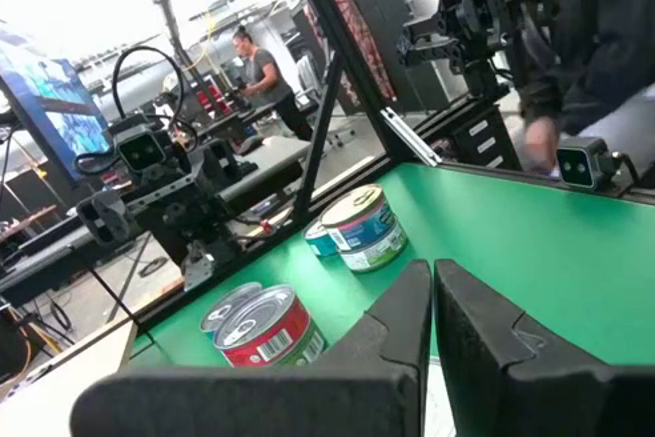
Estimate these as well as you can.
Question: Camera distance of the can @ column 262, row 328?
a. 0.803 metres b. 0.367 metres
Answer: b. 0.367 metres

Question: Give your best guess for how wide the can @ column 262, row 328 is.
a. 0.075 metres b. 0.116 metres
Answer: a. 0.075 metres

